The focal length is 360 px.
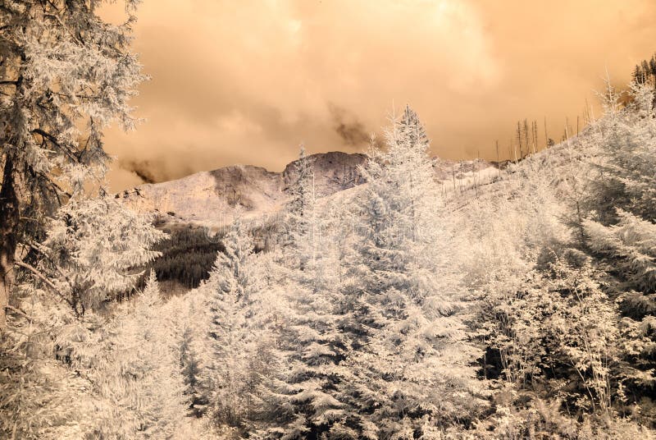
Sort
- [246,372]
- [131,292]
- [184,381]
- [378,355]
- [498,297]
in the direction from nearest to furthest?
[131,292]
[378,355]
[498,297]
[246,372]
[184,381]

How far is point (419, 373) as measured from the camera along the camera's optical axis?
12500mm

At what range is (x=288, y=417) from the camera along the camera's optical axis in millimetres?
17234

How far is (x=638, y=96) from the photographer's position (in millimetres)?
16188

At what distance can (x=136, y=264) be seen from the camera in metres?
7.77

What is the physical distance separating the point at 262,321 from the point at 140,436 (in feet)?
72.2

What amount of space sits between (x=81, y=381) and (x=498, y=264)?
63.7 feet

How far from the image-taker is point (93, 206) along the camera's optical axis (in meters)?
7.28

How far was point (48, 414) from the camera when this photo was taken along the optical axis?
587 centimetres

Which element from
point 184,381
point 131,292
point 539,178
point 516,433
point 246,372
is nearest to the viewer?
point 131,292

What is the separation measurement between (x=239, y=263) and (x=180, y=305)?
1142 inches

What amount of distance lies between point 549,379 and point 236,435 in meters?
16.6

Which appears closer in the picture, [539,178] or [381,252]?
[381,252]

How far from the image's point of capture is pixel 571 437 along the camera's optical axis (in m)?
11.7

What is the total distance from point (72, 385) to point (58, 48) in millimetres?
6289

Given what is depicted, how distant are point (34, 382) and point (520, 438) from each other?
45.6 ft

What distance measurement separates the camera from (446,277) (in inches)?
573

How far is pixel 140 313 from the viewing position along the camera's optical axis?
3152 cm

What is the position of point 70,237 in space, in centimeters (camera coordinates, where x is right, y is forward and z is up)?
(-518, 721, -35)

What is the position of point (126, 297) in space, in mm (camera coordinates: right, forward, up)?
(-4178, 7461, -1608)

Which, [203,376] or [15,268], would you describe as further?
[203,376]

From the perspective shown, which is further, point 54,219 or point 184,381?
point 184,381

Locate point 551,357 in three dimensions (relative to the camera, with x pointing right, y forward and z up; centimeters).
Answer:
(1011, 1627, -621)
